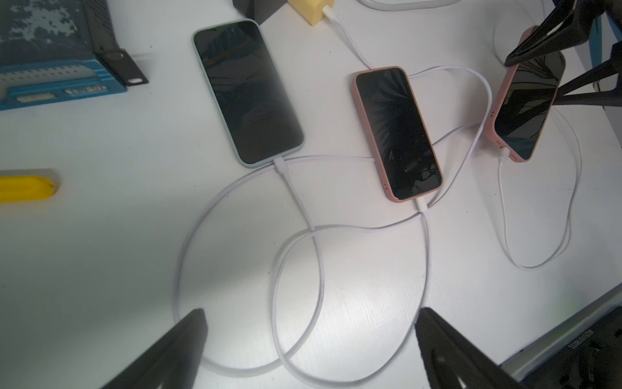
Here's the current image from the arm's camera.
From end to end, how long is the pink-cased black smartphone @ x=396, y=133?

I'd guess 150 mm.

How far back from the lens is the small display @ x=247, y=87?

Maybe 227 mm.

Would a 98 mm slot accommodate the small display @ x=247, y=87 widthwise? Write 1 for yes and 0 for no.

1

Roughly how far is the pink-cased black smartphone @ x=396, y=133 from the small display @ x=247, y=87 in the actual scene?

~172 mm

